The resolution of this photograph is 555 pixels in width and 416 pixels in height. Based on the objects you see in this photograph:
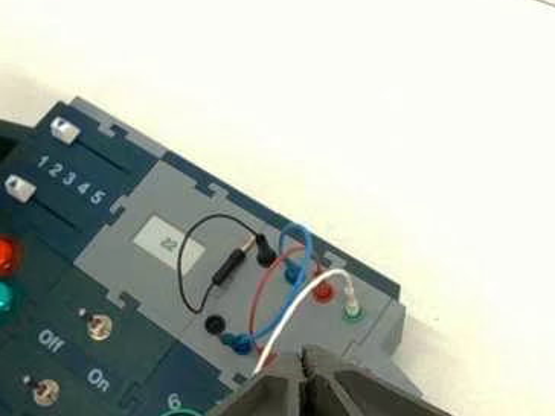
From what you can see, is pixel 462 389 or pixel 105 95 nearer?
pixel 462 389

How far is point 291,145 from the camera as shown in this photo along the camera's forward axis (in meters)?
0.573

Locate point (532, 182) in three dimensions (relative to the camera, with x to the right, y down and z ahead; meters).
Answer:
(0.205, -0.020, 0.528)

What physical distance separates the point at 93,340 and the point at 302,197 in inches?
8.38

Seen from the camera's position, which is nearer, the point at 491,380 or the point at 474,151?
the point at 491,380

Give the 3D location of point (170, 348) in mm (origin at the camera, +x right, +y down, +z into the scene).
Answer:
(-70, 92, 416)

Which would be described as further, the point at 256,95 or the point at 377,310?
the point at 256,95

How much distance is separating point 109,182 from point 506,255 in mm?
307

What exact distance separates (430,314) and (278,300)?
133mm

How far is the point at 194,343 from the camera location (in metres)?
0.416

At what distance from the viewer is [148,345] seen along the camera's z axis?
41.8cm

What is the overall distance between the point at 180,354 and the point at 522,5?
451 mm

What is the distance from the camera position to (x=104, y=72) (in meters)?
0.642

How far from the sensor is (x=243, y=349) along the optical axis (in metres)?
0.405

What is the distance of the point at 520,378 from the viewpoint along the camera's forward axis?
457 millimetres

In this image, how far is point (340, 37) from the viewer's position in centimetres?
62.4

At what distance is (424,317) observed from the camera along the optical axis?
19.15 inches
